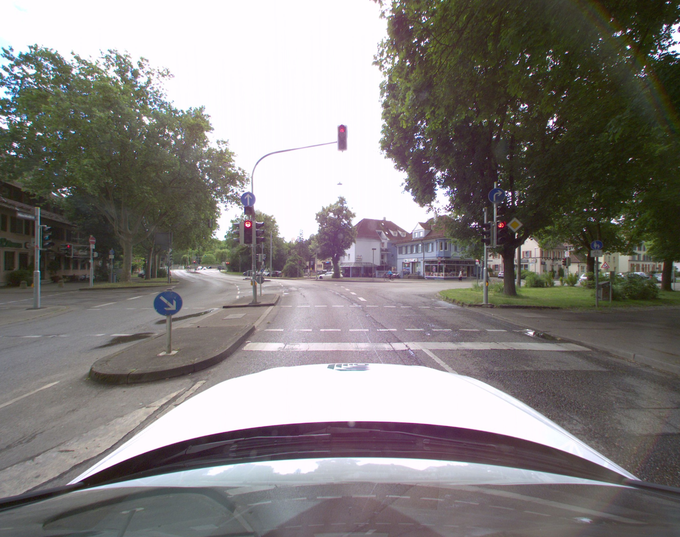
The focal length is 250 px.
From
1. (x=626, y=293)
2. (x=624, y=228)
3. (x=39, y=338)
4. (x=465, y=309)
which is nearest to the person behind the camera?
(x=39, y=338)

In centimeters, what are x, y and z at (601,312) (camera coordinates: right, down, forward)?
(1019, 177, 1009)

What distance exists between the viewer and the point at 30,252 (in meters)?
23.5

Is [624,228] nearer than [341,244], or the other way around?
[624,228]

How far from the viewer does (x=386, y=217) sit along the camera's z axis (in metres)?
66.8

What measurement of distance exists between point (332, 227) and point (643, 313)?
91.6 feet

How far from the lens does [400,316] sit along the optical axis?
8.12 metres

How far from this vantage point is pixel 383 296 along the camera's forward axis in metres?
14.1

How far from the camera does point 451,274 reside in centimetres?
4350

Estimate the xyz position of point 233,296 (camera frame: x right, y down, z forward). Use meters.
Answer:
(-6.30, 1.67, 14.45)

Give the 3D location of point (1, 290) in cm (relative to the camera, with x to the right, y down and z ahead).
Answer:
(-2502, 170, 1852)

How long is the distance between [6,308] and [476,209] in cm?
2244

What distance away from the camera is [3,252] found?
67.6 feet

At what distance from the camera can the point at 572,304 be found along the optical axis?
11.3 metres

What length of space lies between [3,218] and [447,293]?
34953 millimetres

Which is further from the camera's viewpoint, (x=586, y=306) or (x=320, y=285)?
(x=320, y=285)

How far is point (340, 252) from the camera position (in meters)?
39.1

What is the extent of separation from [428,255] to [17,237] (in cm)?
4992

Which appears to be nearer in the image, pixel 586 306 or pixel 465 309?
pixel 465 309

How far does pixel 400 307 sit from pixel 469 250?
6850mm

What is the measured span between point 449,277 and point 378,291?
29872mm

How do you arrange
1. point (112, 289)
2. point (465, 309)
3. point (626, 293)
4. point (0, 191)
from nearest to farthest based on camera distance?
point (465, 309) → point (626, 293) → point (112, 289) → point (0, 191)

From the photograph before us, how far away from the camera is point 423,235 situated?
48089 mm
